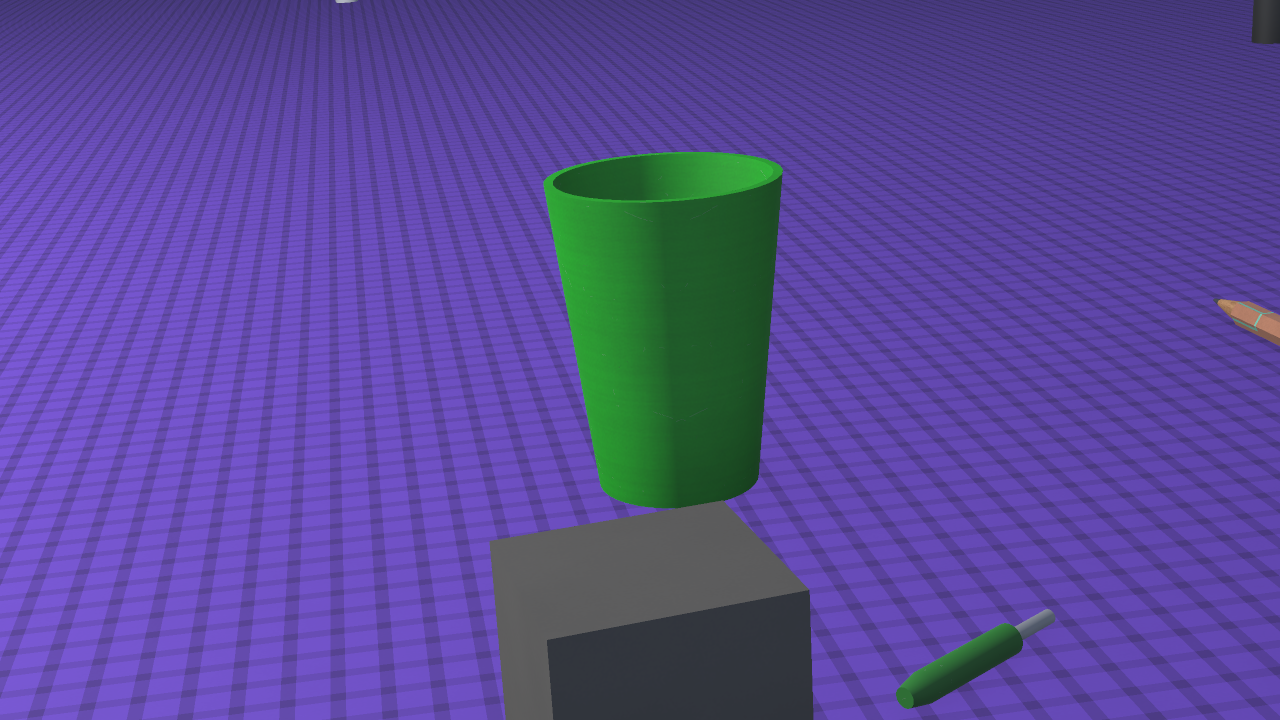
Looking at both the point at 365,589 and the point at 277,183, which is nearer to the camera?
the point at 365,589

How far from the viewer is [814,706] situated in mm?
433

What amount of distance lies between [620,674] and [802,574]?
152 mm

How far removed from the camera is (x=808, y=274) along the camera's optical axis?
822 millimetres

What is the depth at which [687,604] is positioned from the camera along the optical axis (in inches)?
14.50

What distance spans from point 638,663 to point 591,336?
197mm

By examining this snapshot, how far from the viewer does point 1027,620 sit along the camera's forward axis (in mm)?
457

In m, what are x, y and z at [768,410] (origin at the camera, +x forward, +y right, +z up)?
(0.643, 0.047, -0.019)

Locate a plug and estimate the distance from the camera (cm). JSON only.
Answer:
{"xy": [969, 661], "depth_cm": 43.5}

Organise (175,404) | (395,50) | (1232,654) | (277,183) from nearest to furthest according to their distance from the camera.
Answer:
(1232,654)
(175,404)
(277,183)
(395,50)

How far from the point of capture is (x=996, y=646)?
0.442m

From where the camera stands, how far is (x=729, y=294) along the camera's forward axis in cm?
53.5

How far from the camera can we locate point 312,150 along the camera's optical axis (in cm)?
120.9

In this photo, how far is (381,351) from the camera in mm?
743

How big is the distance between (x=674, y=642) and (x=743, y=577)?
24mm

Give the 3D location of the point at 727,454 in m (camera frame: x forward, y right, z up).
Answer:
(0.557, 0.028, -0.030)

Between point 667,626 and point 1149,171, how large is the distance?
27.88 inches

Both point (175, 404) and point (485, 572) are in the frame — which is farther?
point (175, 404)
